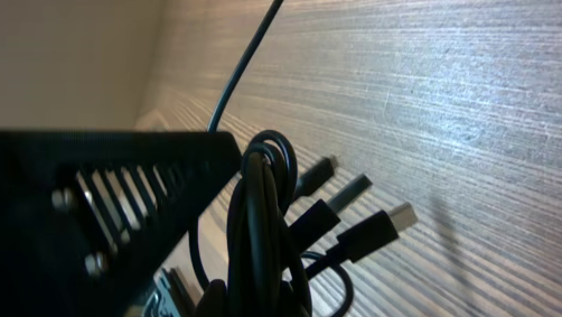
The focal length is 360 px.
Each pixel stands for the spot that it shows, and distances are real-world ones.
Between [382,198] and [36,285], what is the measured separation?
0.203 metres

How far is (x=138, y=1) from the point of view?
0.726 m

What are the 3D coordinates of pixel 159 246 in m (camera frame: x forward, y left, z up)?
(0.111, 0.038, -0.028)

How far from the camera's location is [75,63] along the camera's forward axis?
2.298 ft

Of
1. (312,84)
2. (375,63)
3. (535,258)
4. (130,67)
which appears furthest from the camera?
(130,67)

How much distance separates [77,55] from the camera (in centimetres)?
69.8

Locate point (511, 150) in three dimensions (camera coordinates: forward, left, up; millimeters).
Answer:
(188, -114, 4)

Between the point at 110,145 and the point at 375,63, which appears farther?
the point at 375,63

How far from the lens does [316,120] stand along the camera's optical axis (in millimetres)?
308

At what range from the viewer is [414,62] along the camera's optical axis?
242 millimetres

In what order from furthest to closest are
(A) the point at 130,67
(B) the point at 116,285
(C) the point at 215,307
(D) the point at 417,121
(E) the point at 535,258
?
1. (A) the point at 130,67
2. (D) the point at 417,121
3. (E) the point at 535,258
4. (B) the point at 116,285
5. (C) the point at 215,307

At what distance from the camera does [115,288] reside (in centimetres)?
10.0

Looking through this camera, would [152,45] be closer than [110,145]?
No

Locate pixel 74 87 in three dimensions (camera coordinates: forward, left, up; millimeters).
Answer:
(713, 423, 145)

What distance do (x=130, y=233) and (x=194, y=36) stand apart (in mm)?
526

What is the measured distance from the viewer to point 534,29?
190mm

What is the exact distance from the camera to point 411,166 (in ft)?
0.760

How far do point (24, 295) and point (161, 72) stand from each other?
66.0 cm

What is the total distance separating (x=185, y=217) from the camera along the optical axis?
0.119 m

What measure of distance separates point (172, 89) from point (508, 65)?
531mm

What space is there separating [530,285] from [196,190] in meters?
0.158

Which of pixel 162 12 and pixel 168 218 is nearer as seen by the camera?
pixel 168 218

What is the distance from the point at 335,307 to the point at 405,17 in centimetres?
20.7
